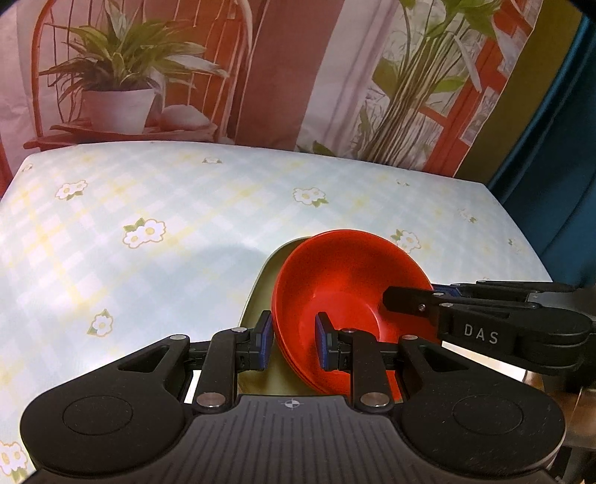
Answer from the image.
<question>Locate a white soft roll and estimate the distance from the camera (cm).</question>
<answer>white soft roll not found</answer>
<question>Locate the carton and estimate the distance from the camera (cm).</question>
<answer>no carton visible</answer>
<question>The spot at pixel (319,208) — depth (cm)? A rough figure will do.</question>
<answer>35</answer>
